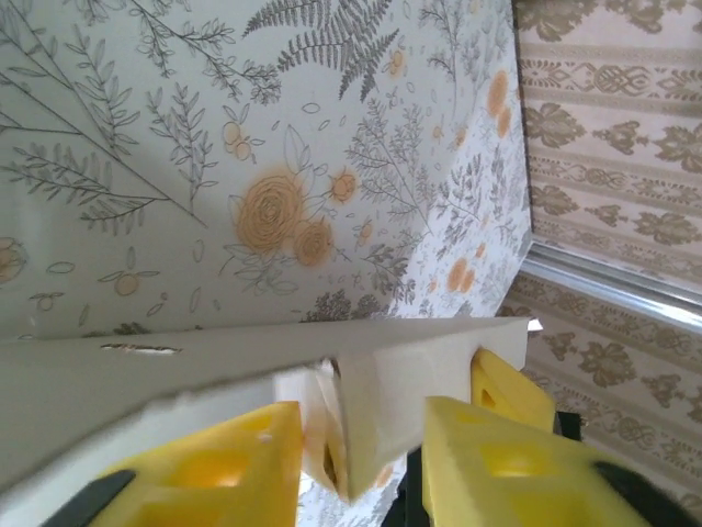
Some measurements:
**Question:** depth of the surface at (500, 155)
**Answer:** 43.8cm, roughly.

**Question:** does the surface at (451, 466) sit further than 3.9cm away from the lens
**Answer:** yes

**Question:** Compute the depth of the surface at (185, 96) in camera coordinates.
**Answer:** 16.6cm.

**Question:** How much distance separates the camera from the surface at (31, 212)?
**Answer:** I'd estimate 13.9cm.

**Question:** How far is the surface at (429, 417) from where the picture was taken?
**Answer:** About 8.1cm.

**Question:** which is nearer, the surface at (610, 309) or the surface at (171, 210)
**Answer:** The closer one is the surface at (171, 210).

